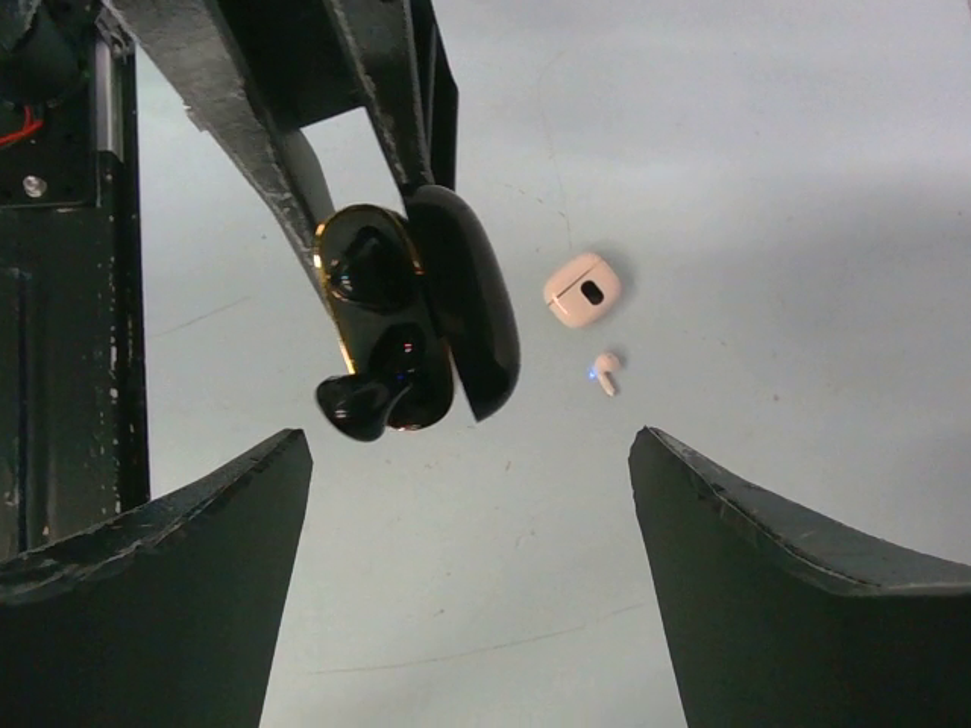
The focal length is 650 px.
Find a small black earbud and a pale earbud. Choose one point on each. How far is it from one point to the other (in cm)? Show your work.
Small black earbud: at (370, 273), depth ≈ 14.1 cm
Pale earbud: at (607, 363), depth ≈ 47.9 cm
Gap in the image plane ≈ 12.2 cm
Depth gap = 47.9 - 14.1 = 33.8 cm
Straight-line distance = √(gap in the image plane² + depth gap²) = √(12.2² + 33.8²) = 35.9 cm
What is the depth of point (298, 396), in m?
0.46
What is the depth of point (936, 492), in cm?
49.9
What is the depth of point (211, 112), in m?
0.15
